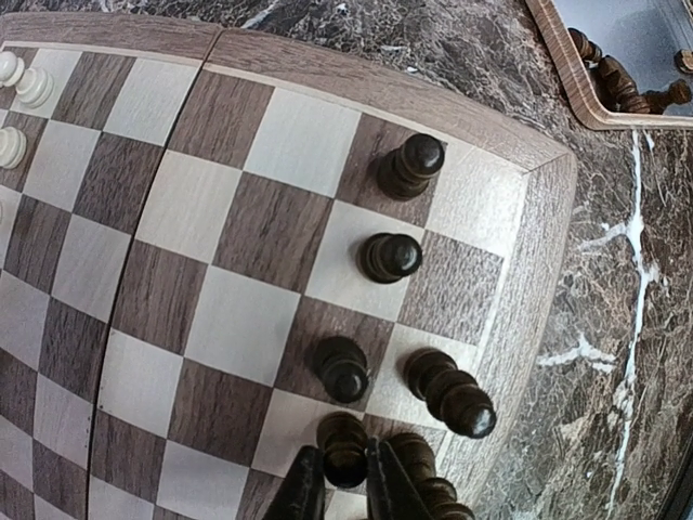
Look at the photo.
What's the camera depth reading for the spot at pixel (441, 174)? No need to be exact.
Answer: 0.12m
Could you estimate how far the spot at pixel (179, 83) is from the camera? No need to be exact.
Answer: 0.11m
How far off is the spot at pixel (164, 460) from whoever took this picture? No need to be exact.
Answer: 0.11m
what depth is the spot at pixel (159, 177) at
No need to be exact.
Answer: 0.11m
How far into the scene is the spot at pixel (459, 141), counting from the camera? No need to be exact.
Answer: 0.12m
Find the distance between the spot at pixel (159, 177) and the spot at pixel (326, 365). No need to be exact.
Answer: 0.08m
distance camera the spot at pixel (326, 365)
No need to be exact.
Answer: 0.09m
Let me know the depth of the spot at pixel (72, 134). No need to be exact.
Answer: 0.11m
